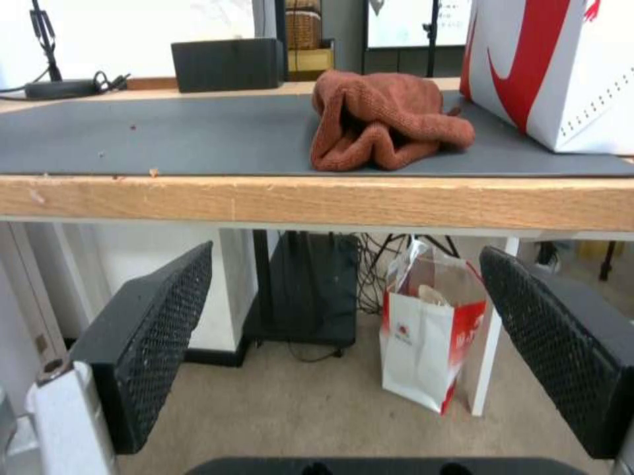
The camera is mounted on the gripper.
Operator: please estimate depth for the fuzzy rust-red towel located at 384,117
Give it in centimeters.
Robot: 21.2 cm
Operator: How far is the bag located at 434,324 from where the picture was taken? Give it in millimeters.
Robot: 962 mm
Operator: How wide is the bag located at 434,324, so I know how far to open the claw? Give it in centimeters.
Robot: 27.3 cm
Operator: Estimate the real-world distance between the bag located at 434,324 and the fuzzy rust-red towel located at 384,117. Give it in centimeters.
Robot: 84.5 cm
